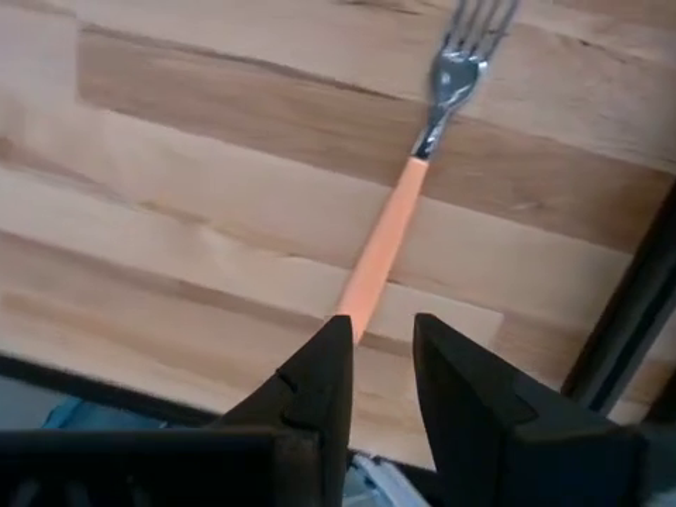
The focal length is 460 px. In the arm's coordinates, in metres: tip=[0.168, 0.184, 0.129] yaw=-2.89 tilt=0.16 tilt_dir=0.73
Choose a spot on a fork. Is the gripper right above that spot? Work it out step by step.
Fork: pixel (478, 20)
Going straight down, the gripper lands at: (405, 174)
Offset right in the picture ≈ 0.029 m
Offset up in the picture ≈ 0.072 m
Picture right, in the arm's axes = (cos(yaw), sin(yaw)) = (cos(-2.89), sin(-2.89)) = (-0.969, -0.249)
Picture up, in the arm's axes = (-sin(yaw), cos(yaw)) = (0.249, -0.969)
Move = offset right · picture right + offset up · picture up = 0.029 · (-0.969, -0.249) + 0.072 · (0.249, -0.969) = (-0.010, -0.077) m
New position = tip + move = (0.168, 0.184) + (-0.010, -0.077) = (0.158, 0.107) m
Distance to move = √((-0.010)² + (-0.077)²) = 0.078 m
Lined up (within 0.02 m)? 0.078 ≥ 0.02, so no
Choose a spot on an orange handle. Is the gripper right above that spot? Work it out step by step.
Orange handle: pixel (368, 279)
Going straight down, the gripper lands at: (405, 174)
Offset right in the picture ≈ -0.018 m
Offset up in the picture ≈ -0.062 m
Picture right, in the arm's axes = (cos(yaw), sin(yaw)) = (cos(-2.89), sin(-2.89)) = (-0.969, -0.249)
Picture up, in the arm's axes = (-sin(yaw), cos(yaw)) = (0.249, -0.969)
Move = offset right · picture right + offset up · picture up = -0.018 · (-0.969, -0.249) + (-0.062) · (0.249, -0.969) = (0.002, 0.065) m
New position = tip + move = (0.168, 0.184) + (0.002, 0.065) = (0.170, 0.249) m
Distance to move = √(0.002² + 0.065²) = 0.065 m
Lined up (within 0.02 m)? 0.065 ≥ 0.02, so no
